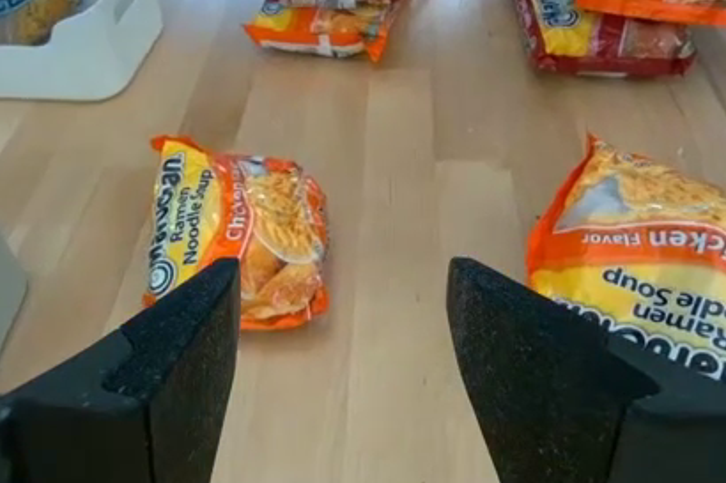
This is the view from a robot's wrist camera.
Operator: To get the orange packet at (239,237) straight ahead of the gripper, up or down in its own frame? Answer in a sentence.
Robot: Go down.
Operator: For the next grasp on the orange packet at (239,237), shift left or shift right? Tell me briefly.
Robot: Left for the orange packet at (239,237).
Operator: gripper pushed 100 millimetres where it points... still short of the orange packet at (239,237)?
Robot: Yes.
